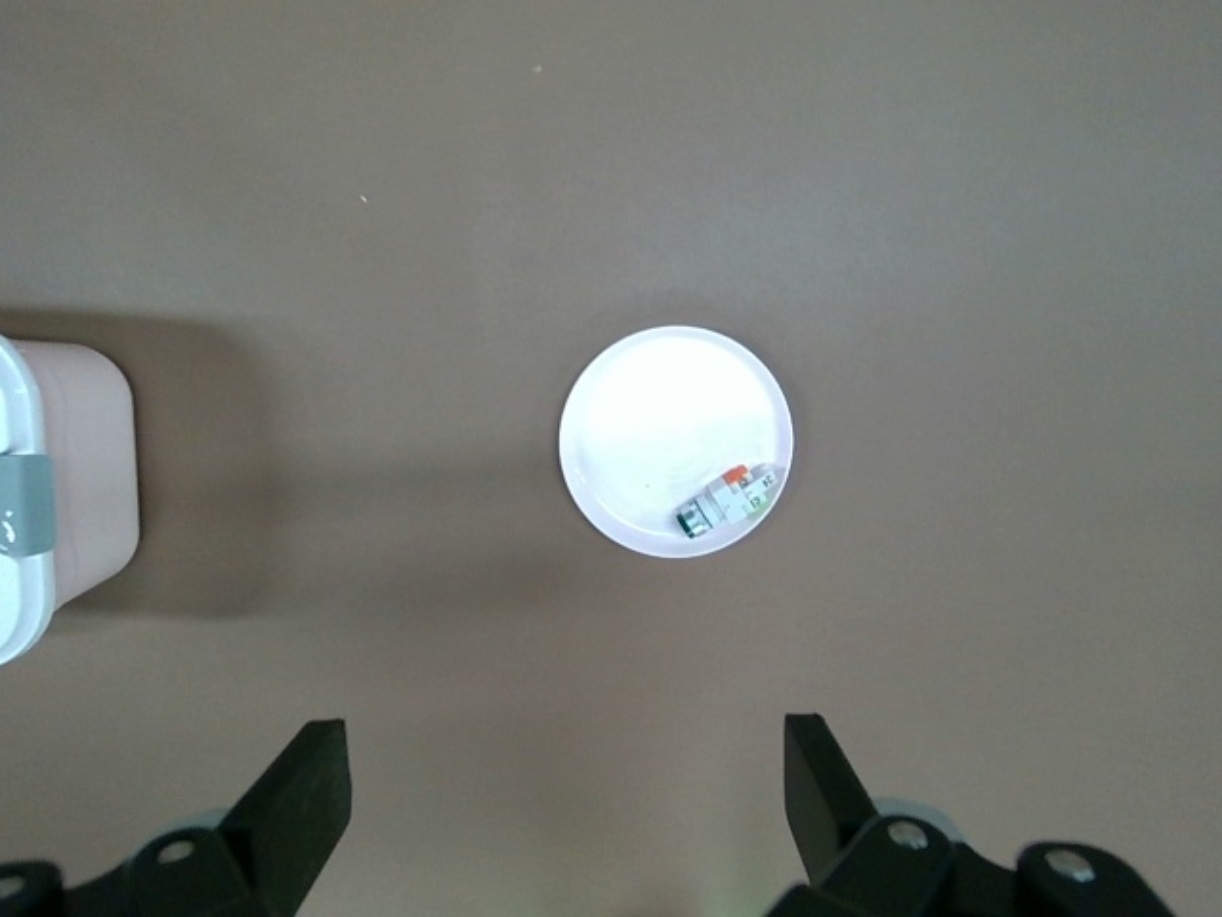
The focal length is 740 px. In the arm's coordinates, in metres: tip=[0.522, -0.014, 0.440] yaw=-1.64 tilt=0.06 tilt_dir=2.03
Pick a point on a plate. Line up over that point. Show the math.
Plate: at (676, 405)
Where the gripper would land: (626, 454)
Error right in the picture ≈ 0.041 m
Error up in the picture ≈ 0.039 m
Picture right, in the arm's axes = (cos(yaw), sin(yaw)) = (cos(-1.64), sin(-1.64)) = (-0.069, -0.998)
Picture up, in the arm's axes = (-sin(yaw), cos(yaw)) = (0.998, -0.069)
Move = error right × picture right + error up × picture up = 0.041 × (-0.069, -0.998) + 0.039 × (0.998, -0.069) = (0.036, -0.044) m
Target = tip + move = (0.522, -0.014) + (0.036, -0.044) = (0.558, -0.058) m
Length of the move = √(0.036² + (-0.044)²) = 0.057 m
Lined up already (within 0.02 m)? 0.057 ≥ 0.02, so no
